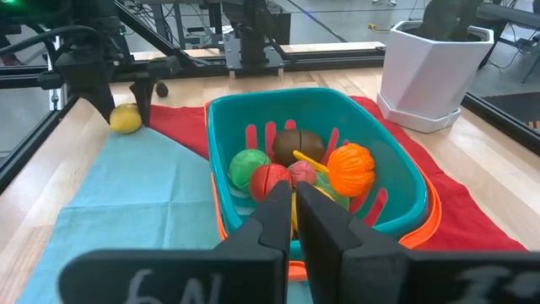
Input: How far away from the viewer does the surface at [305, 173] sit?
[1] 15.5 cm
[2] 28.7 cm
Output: 2
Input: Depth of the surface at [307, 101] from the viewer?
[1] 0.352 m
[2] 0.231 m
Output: 1
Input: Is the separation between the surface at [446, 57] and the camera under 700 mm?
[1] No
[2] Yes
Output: 2
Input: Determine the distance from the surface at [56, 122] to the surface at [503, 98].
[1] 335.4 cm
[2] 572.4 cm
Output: 1
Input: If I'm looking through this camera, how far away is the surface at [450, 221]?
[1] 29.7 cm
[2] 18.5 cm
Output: 1
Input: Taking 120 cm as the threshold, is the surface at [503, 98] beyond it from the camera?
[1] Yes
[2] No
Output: 1
